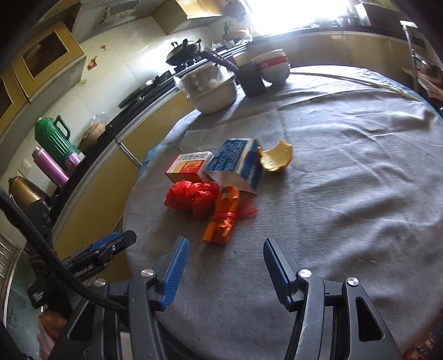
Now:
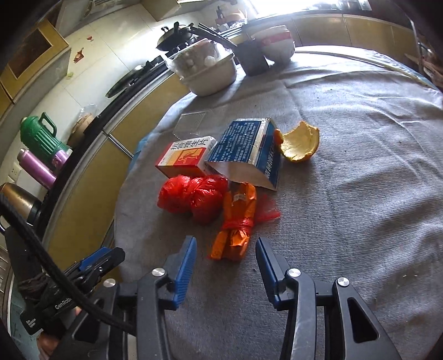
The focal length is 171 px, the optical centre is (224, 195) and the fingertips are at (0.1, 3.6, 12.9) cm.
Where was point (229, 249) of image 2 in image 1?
[216, 233]
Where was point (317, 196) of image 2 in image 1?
[287, 198]
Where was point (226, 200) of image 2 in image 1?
[217, 199]
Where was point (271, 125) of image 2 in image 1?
[255, 144]
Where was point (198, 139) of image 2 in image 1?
[199, 153]
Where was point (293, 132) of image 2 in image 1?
[274, 149]
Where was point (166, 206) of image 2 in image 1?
[171, 203]
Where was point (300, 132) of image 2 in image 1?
[279, 149]
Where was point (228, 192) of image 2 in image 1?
[219, 194]
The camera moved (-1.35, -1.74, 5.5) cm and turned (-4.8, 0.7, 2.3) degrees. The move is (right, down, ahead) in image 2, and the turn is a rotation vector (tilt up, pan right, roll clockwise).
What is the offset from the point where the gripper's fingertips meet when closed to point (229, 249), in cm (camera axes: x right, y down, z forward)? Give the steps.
In image 1: (216, 233)
Lens distortion: small
Corrected for the turn = (216, 233) rotated by (4.8, -0.7, -2.3) degrees = (215, 219)
Shift in y = 219 − 249 = -30 px
Pixels from centre = 219 − 195 = 24 px
Depth = (focal length × move down − pixels from centre × move ahead) / shift = (171 × (-1.74) − 24 × 5.5) / (-30) = (-297.54 − 132) / (-30) = -429.54 / (-30) = 14.3 cm
Right of the camera ≈ 0.4 cm
Down from the camera ≈ 4.7 cm
Offset = (right, down, depth) − fingertips = (0.4, 4.7, 14.3) − (0.1, 3.6, 12.9) = (0.3, 1.1, 1.4) cm
If I closed now, would that point be between the fingertips? maybe
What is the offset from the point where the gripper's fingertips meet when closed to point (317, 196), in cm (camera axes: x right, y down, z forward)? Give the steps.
In image 1: (287, 198)
Lens distortion: too large to triangulate
Depth ≈ 14.3 cm
Right of the camera ≈ 8.8 cm
Down from the camera ≈ 0.1 cm
Offset = (right, down, depth) − fingertips = (8.8, 0.1, 14.3) − (0.1, 3.6, 12.9) = (8.7, -3.5, 1.4) cm
If I closed now, would that point be between the fingertips? no
